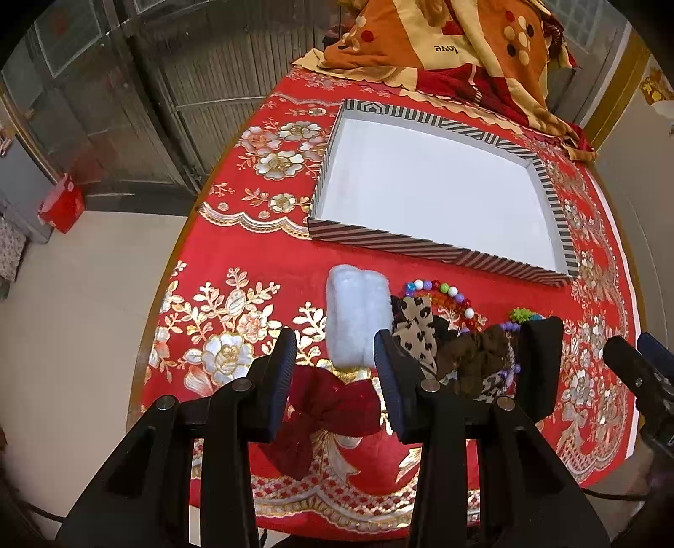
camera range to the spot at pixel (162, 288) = 9.0 inches
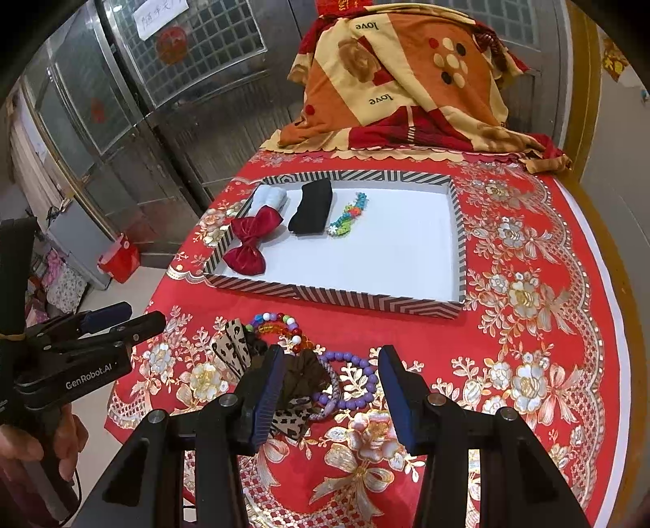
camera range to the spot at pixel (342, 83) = 18.2 inches
